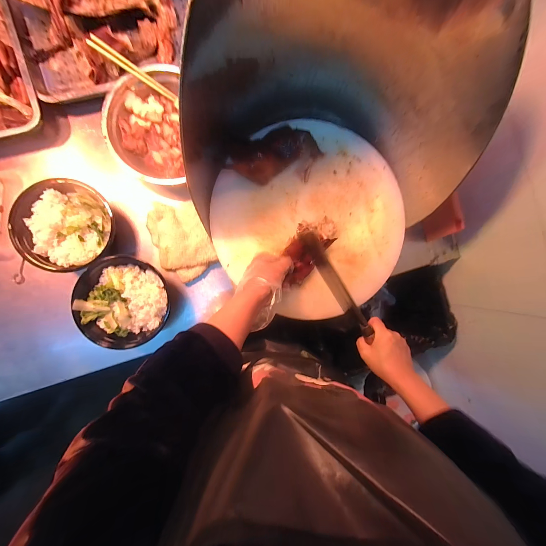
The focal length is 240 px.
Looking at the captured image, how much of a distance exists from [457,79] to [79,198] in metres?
0.643

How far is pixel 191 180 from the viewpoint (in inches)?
13.68

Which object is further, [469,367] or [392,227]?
[469,367]

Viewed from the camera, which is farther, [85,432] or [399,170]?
[399,170]

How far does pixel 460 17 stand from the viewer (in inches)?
11.24

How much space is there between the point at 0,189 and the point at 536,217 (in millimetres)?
1040

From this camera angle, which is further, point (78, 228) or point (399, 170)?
point (399, 170)

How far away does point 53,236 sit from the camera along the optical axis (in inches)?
17.49

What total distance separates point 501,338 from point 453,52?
0.649m

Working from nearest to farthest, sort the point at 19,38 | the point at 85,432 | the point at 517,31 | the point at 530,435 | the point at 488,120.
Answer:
1. the point at 85,432
2. the point at 517,31
3. the point at 488,120
4. the point at 19,38
5. the point at 530,435

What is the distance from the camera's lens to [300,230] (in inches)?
19.10

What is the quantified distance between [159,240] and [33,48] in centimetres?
43.4

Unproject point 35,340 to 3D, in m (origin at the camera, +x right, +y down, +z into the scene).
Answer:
(-0.490, 0.139, 0.491)

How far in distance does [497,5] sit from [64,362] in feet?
2.863

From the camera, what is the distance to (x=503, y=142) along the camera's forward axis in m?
0.461

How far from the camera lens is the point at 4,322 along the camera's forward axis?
0.490 m

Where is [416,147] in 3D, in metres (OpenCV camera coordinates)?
(0.271, -0.236, 0.448)

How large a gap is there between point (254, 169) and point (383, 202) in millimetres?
290

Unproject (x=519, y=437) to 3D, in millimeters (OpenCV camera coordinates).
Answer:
(650, 435, 628)

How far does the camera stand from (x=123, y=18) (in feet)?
1.565

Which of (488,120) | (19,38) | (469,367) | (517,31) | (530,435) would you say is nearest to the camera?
(517,31)

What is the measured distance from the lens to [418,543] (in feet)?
0.437

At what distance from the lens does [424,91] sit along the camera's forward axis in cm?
37.6
